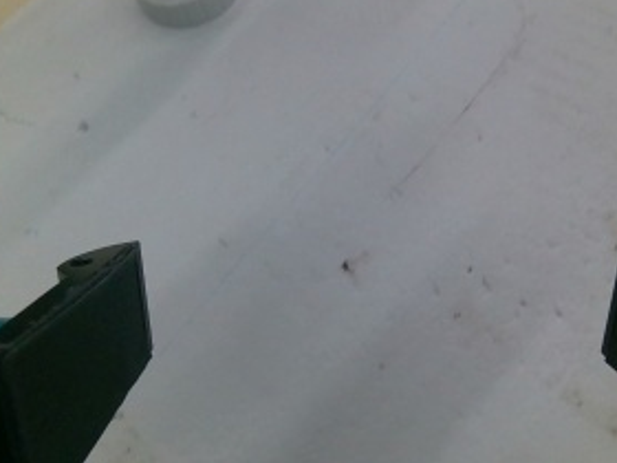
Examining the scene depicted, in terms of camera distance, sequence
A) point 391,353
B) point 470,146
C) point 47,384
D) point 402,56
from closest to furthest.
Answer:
point 47,384, point 391,353, point 470,146, point 402,56

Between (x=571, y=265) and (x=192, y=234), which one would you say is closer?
(x=571, y=265)

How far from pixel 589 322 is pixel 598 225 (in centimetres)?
4.3

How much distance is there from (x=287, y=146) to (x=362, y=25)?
0.08m

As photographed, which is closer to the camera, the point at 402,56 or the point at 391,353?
the point at 391,353

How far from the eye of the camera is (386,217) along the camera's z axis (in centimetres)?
21.1

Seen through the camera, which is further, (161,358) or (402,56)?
(402,56)

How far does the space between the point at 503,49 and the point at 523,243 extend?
0.10m

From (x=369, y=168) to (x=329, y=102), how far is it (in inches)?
1.65

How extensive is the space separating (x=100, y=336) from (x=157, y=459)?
13.3cm

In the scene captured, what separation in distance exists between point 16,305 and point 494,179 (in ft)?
0.73

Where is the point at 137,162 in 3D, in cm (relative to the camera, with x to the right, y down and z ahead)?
(-8.4, -3.4, 23.8)

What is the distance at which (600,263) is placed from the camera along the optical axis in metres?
0.19

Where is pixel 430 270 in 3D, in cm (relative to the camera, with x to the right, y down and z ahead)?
(5.2, 1.6, 20.0)

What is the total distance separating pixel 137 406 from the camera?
19.5 centimetres

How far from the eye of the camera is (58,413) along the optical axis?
6.7cm

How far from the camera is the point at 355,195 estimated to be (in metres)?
0.22

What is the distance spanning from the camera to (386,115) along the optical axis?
230mm

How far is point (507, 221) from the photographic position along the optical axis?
203 mm

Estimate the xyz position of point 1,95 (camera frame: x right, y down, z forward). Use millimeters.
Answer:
(-166, -74, 263)

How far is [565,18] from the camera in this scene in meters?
0.24

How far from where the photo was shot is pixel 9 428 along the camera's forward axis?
5.8 centimetres

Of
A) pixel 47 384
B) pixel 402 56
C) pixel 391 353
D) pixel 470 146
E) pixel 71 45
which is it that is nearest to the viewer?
pixel 47 384
